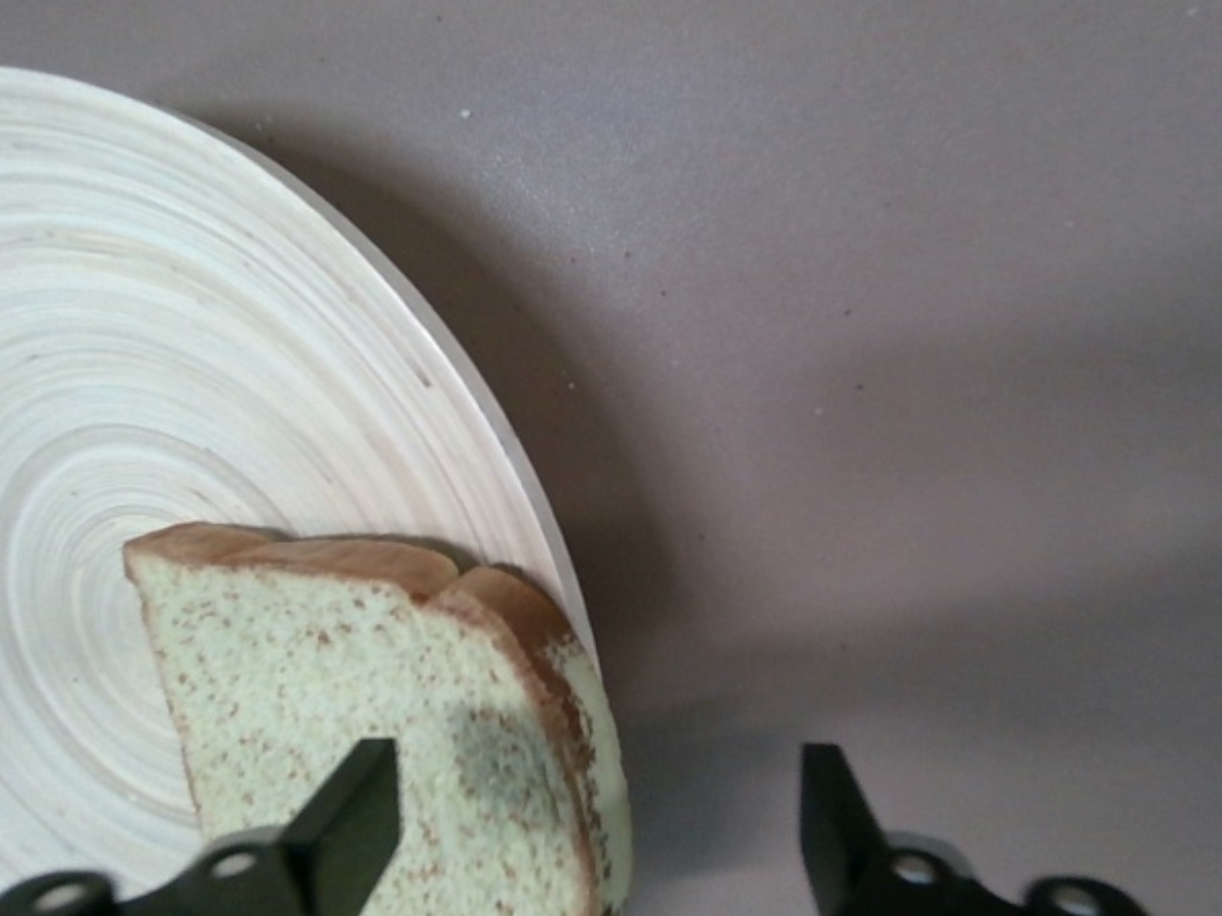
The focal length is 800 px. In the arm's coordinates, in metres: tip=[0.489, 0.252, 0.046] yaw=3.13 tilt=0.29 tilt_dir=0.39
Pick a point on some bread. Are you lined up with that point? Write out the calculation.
Bread: pixel (298, 650)
Where the gripper would land: (606, 769)
Offset right in the image ≈ -0.076 m
Offset up in the image ≈ 0.016 m
Image right, in the arm's axes = (cos(yaw), sin(yaw)) = (cos(3.13), sin(3.13)) = (-1.000, 0.012)
Image up, in the arm's axes = (-sin(yaw), cos(yaw)) = (-0.012, -1.000)
Move = offset right × image right + offset up × image up = -0.076 × (-1.000, 0.012) + 0.016 × (-0.012, -1.000) = (0.076, -0.017) m
New position = tip + move = (0.489, 0.252) + (0.076, -0.017) = (0.565, 0.235) m
Distance to move = √(0.076² + (-0.017)²) = 0.078 m
Lined up (within 0.02 m)? 0.078 ≥ 0.02, so no
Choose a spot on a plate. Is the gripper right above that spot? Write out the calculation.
Plate: pixel (216, 358)
Where the gripper would land: (606, 769)
Offset right in the image ≈ -0.116 m
Offset up in the image ≈ 0.081 m
Image right, in the arm's axes = (cos(yaw), sin(yaw)) = (cos(3.13), sin(3.13)) = (-1.000, 0.012)
Image up, in the arm's axes = (-sin(yaw), cos(yaw)) = (-0.012, -1.000)
Move = offset right × image right + offset up × image up = -0.116 × (-1.000, 0.012) + 0.081 × (-0.012, -1.000) = (0.115, -0.082) m
New position = tip + move = (0.489, 0.252) + (0.115, -0.082) = (0.604, 0.170) m
Distance to move = √(0.115² + (-0.082)²) = 0.141 m
Lined up (within 0.02 m)? 0.141 ≥ 0.02, so no
